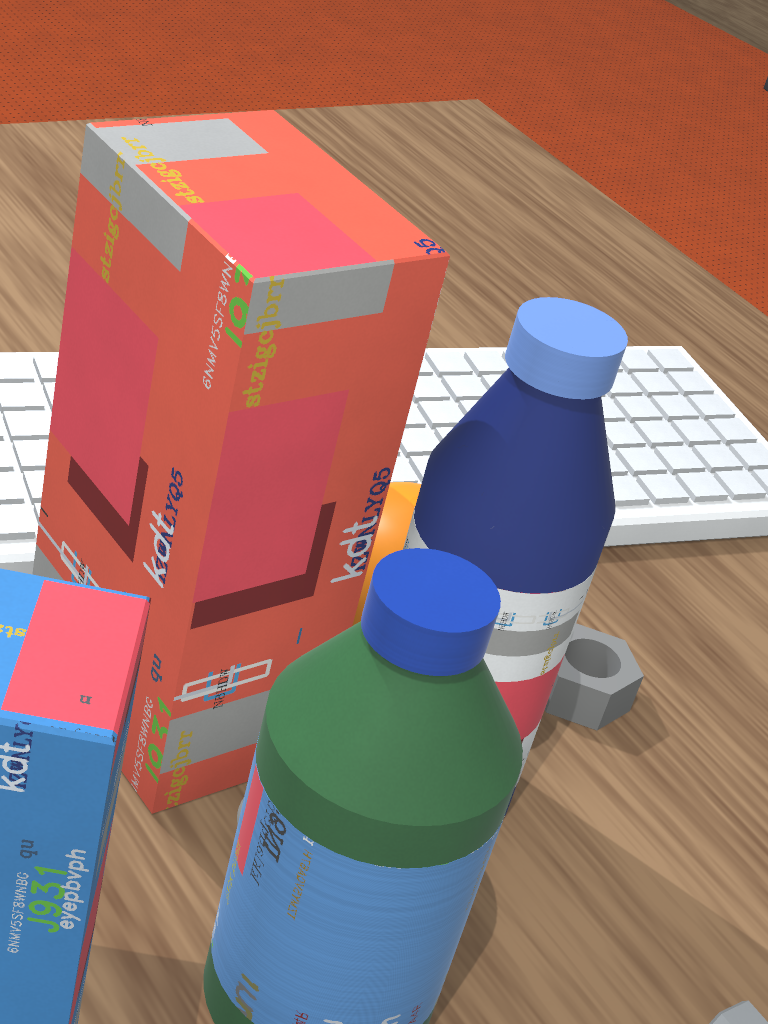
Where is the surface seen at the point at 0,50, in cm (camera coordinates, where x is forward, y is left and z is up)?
(301.7, 68.9, 83.0)

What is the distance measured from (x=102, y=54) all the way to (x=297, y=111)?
2.283 metres

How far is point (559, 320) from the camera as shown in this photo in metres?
0.442

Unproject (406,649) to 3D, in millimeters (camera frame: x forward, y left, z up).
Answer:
(374, -5, -31)

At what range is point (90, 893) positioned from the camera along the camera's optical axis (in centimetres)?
29.1

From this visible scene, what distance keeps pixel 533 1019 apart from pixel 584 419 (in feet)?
0.556

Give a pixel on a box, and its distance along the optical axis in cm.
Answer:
(227, 415), 42.0 cm

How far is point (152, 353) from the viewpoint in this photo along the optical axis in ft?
1.459

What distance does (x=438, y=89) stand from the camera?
130.85 inches

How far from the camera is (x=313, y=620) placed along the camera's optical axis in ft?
1.611

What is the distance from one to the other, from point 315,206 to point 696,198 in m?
2.831

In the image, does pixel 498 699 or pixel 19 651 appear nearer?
pixel 19 651

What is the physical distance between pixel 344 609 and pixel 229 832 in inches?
2.99

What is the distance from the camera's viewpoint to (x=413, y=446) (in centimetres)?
66.6

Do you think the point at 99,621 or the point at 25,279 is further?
the point at 25,279

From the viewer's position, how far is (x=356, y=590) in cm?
49.5

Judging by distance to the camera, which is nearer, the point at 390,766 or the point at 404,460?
the point at 390,766

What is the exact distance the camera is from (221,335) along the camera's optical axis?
415 millimetres
